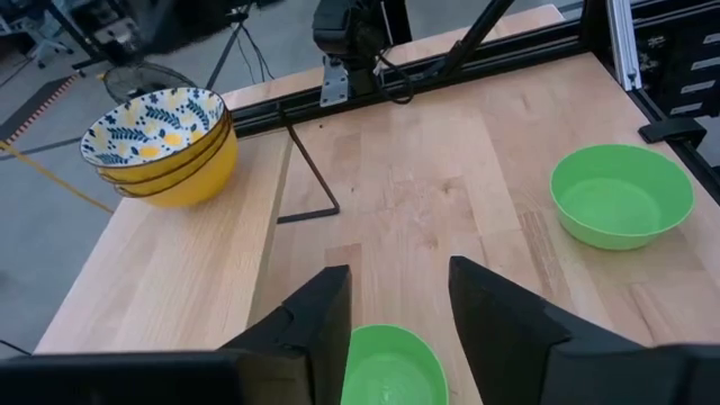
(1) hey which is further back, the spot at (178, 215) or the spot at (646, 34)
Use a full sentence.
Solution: Depth comparison of the spot at (178, 215) and the spot at (646, 34): the farther is the spot at (646, 34).
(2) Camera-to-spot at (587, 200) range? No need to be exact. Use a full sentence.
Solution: Looking through the camera, the spot at (587, 200) is about 39 cm away.
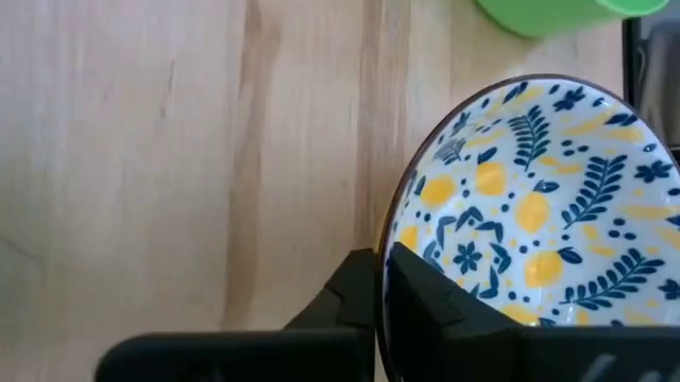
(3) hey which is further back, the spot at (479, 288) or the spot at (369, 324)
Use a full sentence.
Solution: Depth comparison of the spot at (479, 288) and the spot at (369, 324): the farther is the spot at (479, 288).
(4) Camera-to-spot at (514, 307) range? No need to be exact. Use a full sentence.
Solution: Looking through the camera, the spot at (514, 307) is about 13 cm away.
